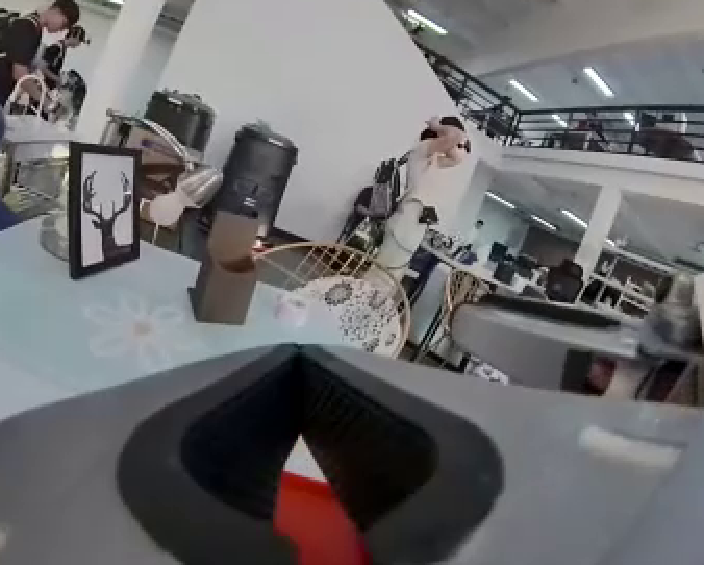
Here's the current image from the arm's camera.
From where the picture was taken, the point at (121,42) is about 147.7 cm away.
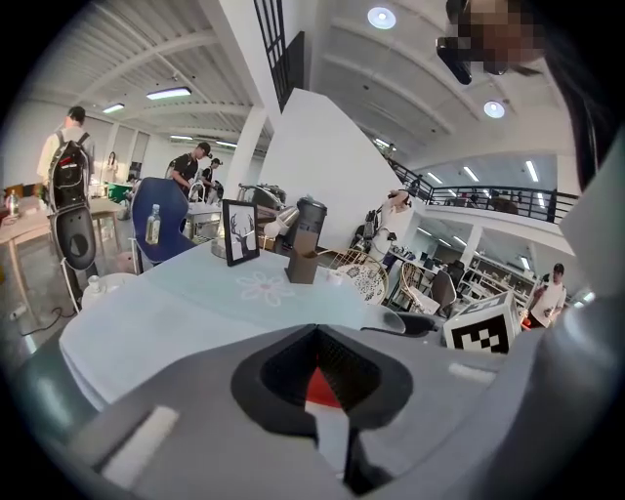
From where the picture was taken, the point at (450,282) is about 114.6 cm away.
